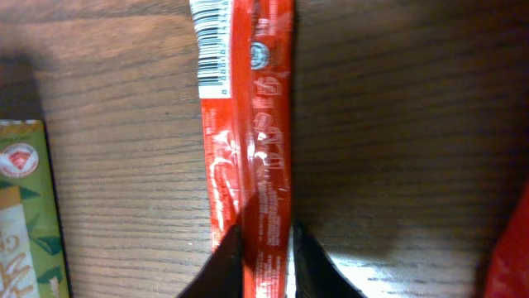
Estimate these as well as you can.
Determine how far the end effector tips are from the red packet seen at (243, 27). Round it. 7 centimeters
